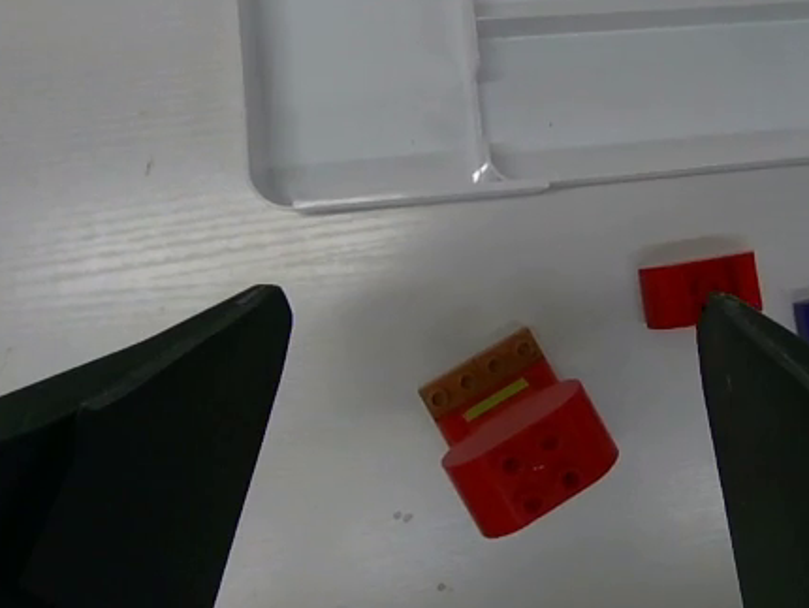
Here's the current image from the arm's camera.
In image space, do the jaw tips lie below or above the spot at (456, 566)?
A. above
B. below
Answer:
A
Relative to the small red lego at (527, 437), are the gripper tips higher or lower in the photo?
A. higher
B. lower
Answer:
A
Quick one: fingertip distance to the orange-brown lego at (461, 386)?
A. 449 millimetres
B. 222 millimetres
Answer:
B
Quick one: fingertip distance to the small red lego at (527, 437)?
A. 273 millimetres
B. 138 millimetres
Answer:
B
